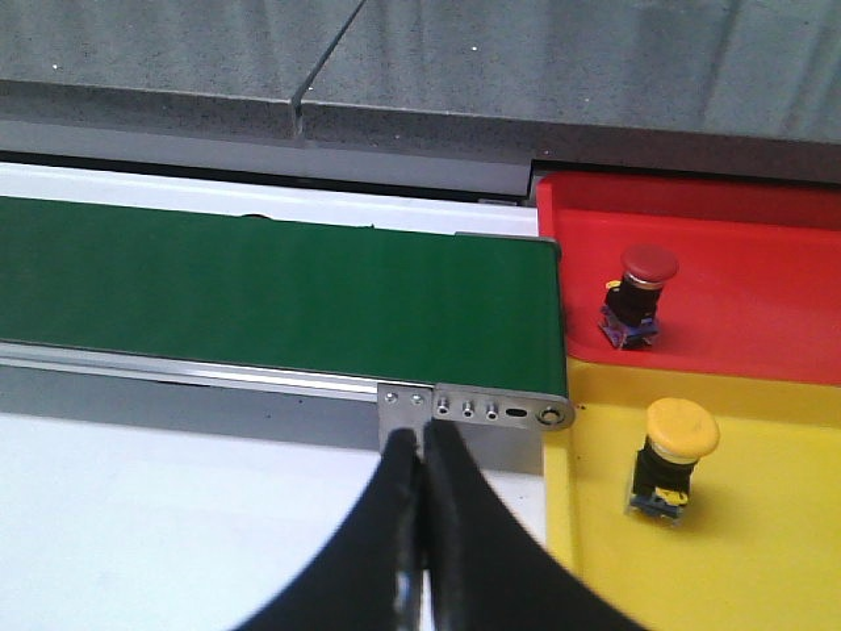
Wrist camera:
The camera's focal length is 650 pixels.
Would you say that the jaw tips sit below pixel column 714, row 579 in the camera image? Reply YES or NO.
NO

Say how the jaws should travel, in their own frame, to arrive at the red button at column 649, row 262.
right by 15.4 centimeters, down by 6.1 centimeters and forward by 32.9 centimeters

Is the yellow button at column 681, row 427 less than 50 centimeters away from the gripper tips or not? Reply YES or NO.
YES

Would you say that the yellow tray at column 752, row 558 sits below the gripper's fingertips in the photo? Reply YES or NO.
YES

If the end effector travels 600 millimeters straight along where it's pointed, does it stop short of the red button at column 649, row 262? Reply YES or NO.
NO

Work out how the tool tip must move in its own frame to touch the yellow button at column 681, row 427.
right by 13.4 centimeters, down by 11.2 centimeters and forward by 20.0 centimeters

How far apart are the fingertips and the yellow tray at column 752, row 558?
33.2 centimeters

